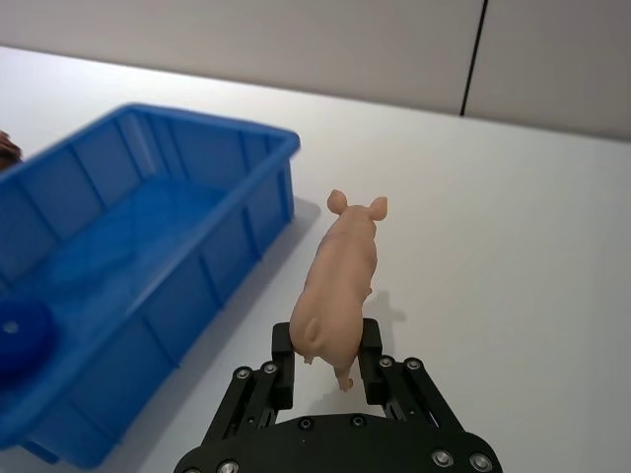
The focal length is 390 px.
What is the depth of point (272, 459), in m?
0.099
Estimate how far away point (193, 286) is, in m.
0.222
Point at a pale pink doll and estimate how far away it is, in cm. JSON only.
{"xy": [345, 267], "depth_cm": 16.5}
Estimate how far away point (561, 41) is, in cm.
35.7
